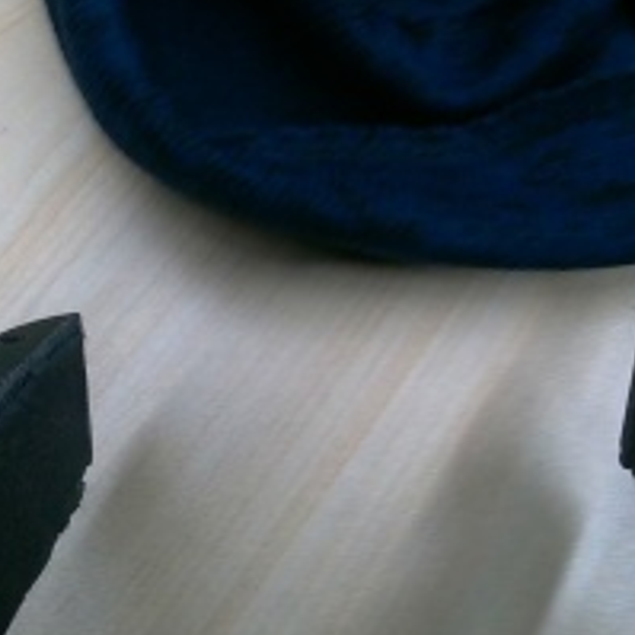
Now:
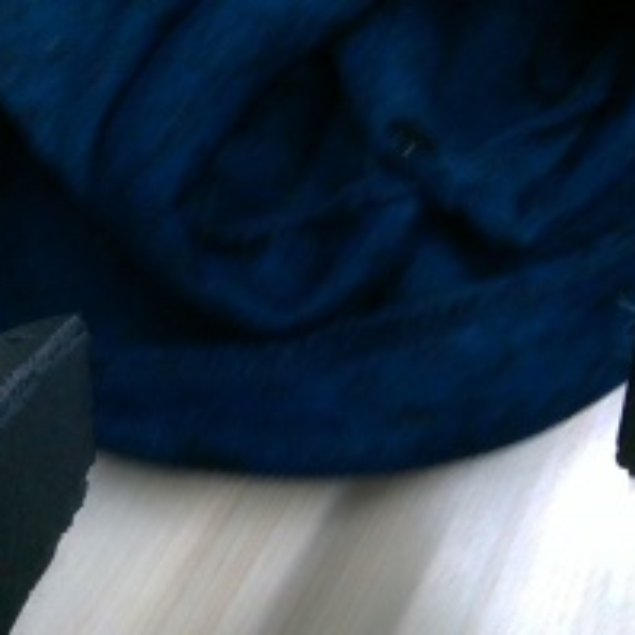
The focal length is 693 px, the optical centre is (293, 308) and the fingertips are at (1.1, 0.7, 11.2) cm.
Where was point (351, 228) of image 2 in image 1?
out of view
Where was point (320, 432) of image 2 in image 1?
[507, 210]
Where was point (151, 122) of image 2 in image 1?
out of view
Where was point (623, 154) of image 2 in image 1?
out of view
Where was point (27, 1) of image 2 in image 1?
out of view
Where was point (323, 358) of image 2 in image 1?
[506, 136]
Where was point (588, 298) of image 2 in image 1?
out of view
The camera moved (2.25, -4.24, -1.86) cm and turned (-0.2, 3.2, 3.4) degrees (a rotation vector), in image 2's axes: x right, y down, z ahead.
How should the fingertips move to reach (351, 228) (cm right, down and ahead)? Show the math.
Same point in image 1: out of view, so can't triangulate
Estimated depth ≈ 14.5 cm
Right of the camera = (x − centre x) × depth ÷ focal length = (351 − 293) × 14.5 ÷ 693 = 1.2 cm
Down from the camera = (y − centre y) × depth ÷ focal length = (228 − 308) × 14.5 ÷ 693 = -1.7 cm
Offset = (right, down, depth) − fingertips = (1.2, -1.7, 14.5) − (1.1, 0.7, 11.2) = (0.1, -2.4, 3.3) cm
If I closed now, would that point be between the fingertips? no
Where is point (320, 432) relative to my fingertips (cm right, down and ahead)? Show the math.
Same point in image 1: (507, 210)
Lens distortion: small
Without the rotation = (507, 210) rotated by (0.2, -3.2, -3.4) degrees = (459, 198)
Shift in y = 198 − 432 = -234 px
Pixels from centre = 198 − 308 = -110 px
Depth = (focal length × move down − pixels from centre × move ahead) ÷ shift = (693 × (-4.24) − (-110) × (-1.86)) ÷ (-234) = (-2938.32 − 204.6) ÷ (-234) = -3142.92 ÷ (-234) = 13.4 cm
Right of the camera = (x − centre x) × depth ÷ focal length = (320 − 293) × 13.4 ÷ 693 = 0.5 cm
Down from the camera = (y − centre y) × depth ÷ focal length = (432 − 308) × 13.4 ÷ 693 = 2.4 cm
Offset = (right, down, depth) − fingertips = (0.5, 2.4, 13.4) − (1.1, 0.7, 11.2) = (-0.6, 1.7, 2.2) cm
If I closed now, would that point be between the fingertips? no
